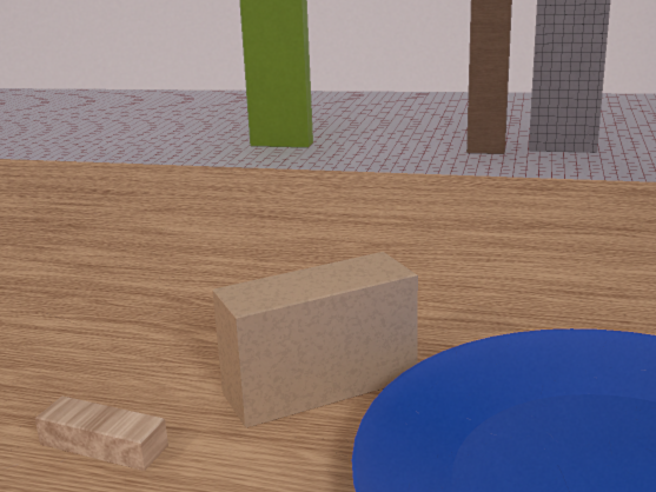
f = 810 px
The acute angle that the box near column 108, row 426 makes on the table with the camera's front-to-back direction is 68 degrees.
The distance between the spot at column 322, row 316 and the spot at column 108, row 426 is 11.9 centimeters.
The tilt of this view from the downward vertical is 68 degrees.
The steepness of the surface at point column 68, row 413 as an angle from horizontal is 0 degrees.
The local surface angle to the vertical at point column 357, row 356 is 0 degrees.
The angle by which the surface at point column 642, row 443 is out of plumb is 90 degrees.
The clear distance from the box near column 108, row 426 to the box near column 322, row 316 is 4.0 centimeters.
